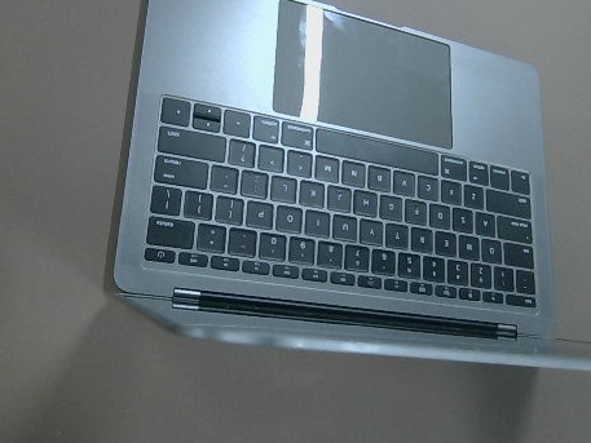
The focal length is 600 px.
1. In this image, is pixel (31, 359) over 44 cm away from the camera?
No.
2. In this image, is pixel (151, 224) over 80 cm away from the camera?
No.
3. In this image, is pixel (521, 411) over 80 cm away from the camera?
No.
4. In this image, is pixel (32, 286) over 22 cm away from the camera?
Yes.
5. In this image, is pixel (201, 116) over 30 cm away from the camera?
Yes.
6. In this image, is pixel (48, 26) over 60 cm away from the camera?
No.
